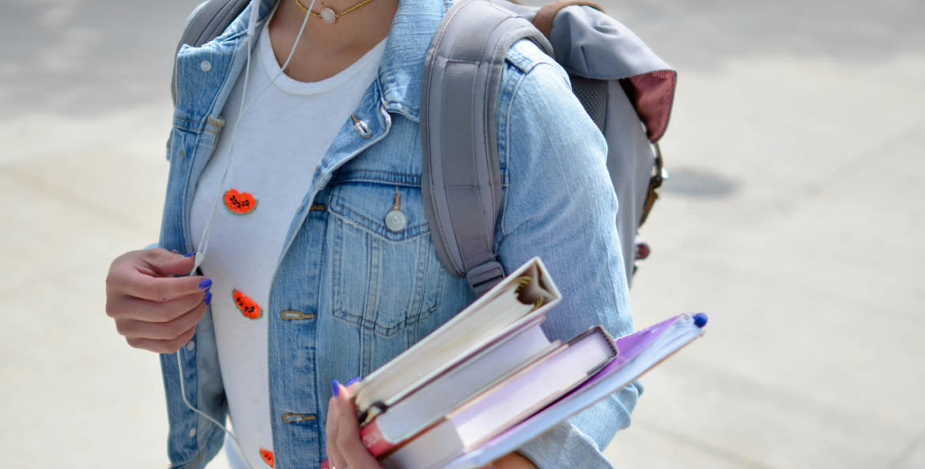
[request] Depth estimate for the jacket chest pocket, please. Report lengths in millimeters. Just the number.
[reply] 977
